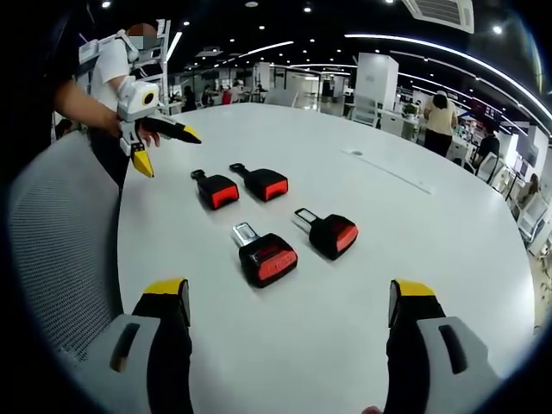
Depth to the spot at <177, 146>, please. That's 0.575m.
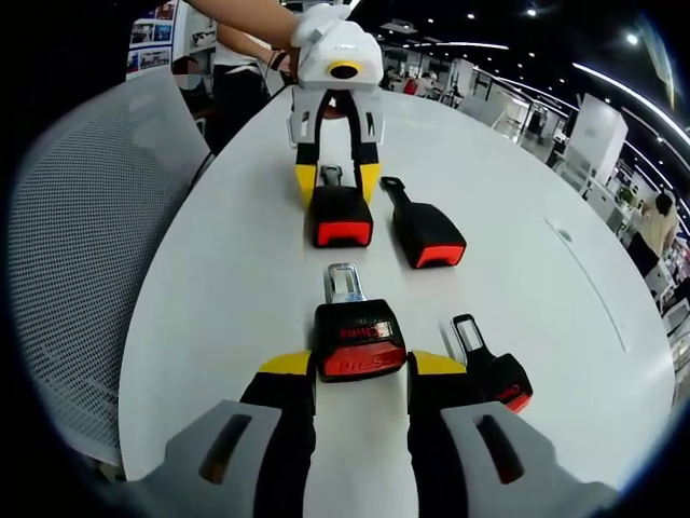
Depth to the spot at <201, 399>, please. That's 0.102m.
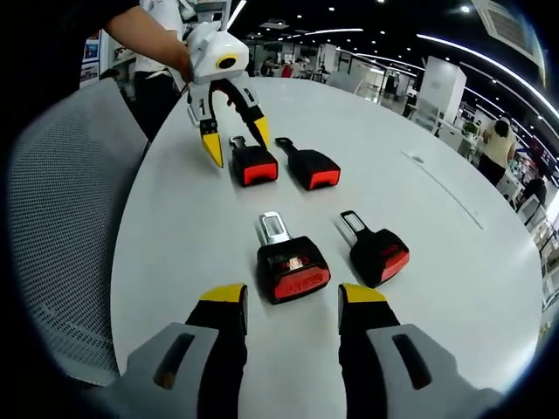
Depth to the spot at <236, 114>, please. That's 0.492m.
